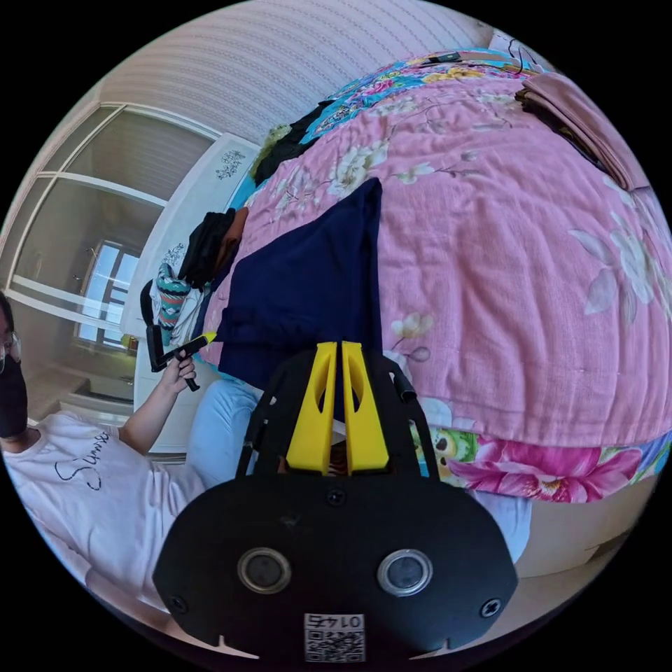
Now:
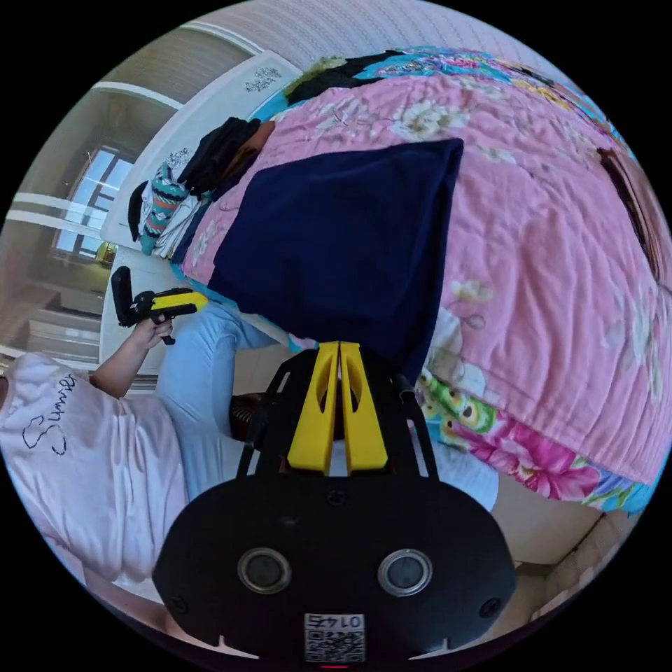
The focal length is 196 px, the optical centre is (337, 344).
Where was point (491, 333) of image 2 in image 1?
[439, 360]
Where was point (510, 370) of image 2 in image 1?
[473, 392]
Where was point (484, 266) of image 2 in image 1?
[421, 295]
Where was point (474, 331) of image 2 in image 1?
[421, 364]
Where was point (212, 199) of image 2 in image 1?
[212, 289]
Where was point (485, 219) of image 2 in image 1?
[413, 247]
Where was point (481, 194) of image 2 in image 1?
[402, 226]
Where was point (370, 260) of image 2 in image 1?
[323, 325]
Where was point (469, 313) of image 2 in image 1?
[413, 348]
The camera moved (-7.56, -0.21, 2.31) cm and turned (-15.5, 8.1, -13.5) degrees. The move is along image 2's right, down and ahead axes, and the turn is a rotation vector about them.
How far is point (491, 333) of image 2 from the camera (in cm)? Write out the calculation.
In image 1: (439, 360)
Lens distortion: too large to triangulate
Estimated depth: about 14.9 cm
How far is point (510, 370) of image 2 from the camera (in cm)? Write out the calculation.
In image 1: (473, 392)
Lens distortion: too large to triangulate
Estimated depth: about 13.9 cm
